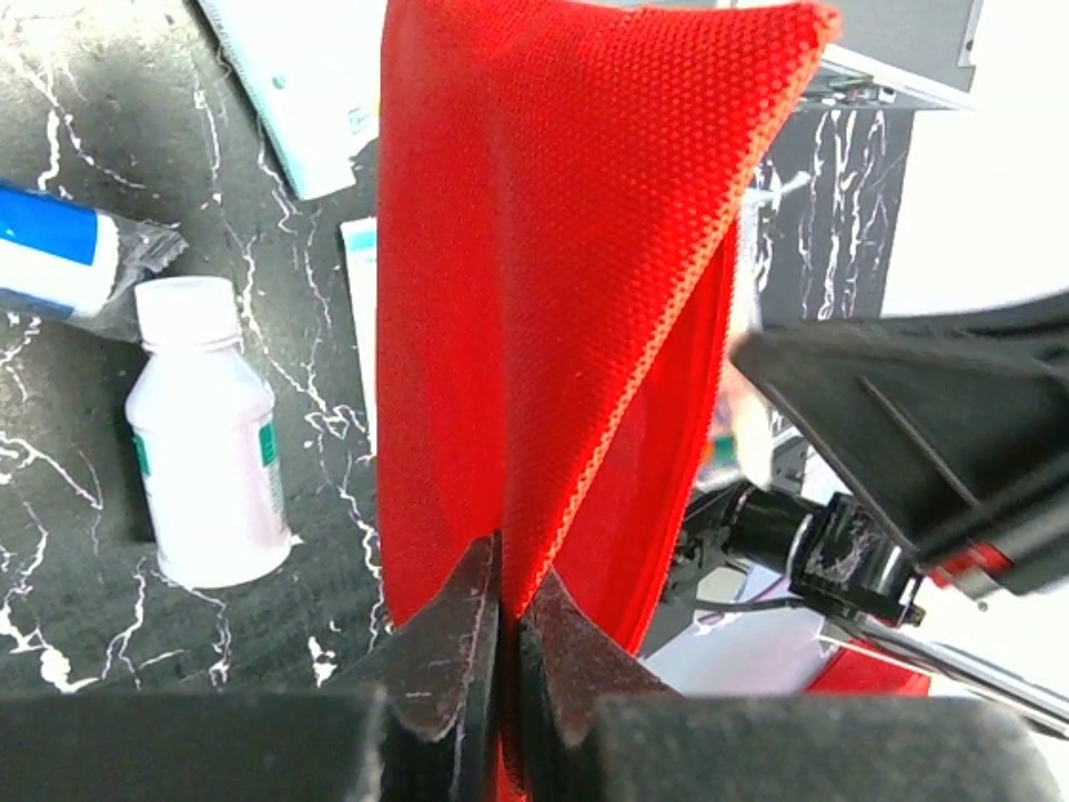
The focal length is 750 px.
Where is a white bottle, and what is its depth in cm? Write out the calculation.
Location: (200, 405)
Opposite edges: (173, 278), (239, 582)
Span in the image = sqrt((239 - 173)^2 + (582 - 278)^2) = 311 px
True span ≈ 10.2 cm
Distance from the camera = focal length * true span / span in the image = 750 * 10.2 / 311 = 24.6 cm
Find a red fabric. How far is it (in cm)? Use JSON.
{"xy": [573, 147], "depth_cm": 9.4}
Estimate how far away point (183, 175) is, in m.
0.24
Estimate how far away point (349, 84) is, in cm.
25.8
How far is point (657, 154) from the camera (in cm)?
8.4
